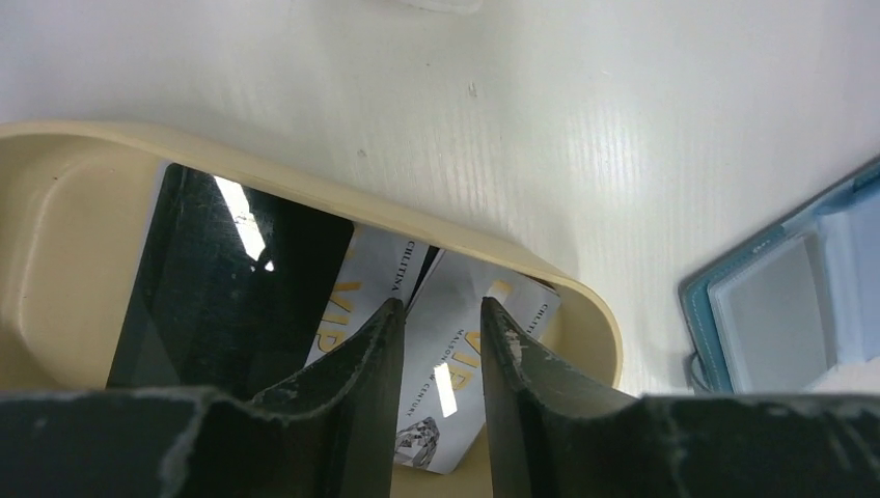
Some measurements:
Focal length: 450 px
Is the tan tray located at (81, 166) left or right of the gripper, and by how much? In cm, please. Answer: 9.8 cm to the left
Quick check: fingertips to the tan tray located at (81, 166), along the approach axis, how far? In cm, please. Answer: 1.5 cm
